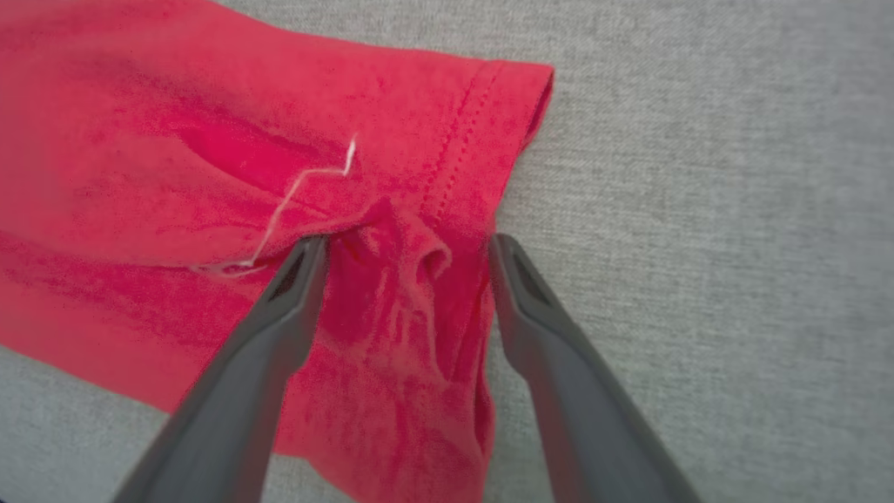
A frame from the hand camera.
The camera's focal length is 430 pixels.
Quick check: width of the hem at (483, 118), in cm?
1.7cm
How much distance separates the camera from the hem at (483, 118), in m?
0.106m
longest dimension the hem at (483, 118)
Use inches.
1.8in
